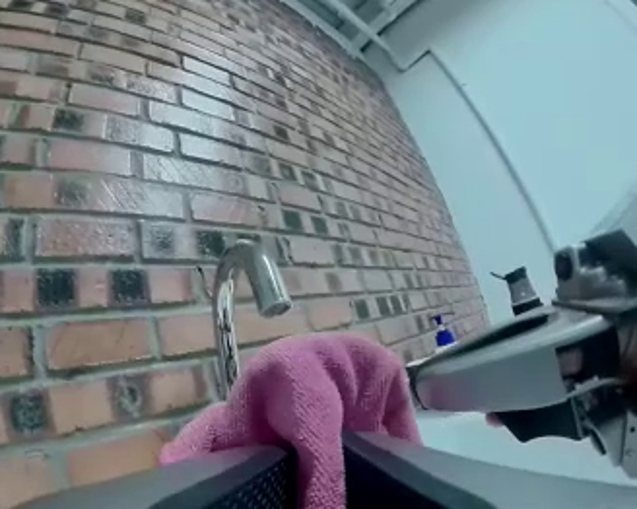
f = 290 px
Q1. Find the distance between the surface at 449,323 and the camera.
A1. approximately 90.6 cm

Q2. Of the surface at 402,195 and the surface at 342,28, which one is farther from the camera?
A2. the surface at 342,28

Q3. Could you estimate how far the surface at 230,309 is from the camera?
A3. approximately 28.1 cm

